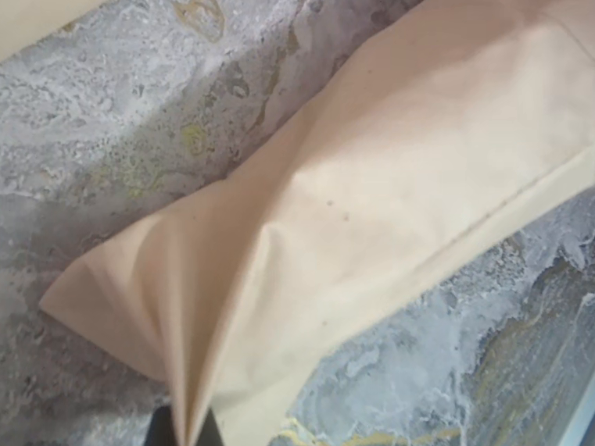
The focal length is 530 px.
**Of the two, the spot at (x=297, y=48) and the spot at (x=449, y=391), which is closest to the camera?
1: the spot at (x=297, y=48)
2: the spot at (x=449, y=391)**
1

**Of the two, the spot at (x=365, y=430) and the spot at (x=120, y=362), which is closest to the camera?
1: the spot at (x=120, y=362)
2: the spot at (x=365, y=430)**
1

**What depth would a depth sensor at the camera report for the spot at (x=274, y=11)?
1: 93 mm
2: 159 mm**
2

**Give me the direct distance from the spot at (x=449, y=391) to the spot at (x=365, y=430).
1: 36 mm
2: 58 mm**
1

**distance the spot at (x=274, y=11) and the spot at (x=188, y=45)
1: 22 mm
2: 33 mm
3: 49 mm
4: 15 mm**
2

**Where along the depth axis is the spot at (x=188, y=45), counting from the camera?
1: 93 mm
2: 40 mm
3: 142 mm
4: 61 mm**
3

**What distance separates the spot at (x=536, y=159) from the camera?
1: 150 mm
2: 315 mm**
1

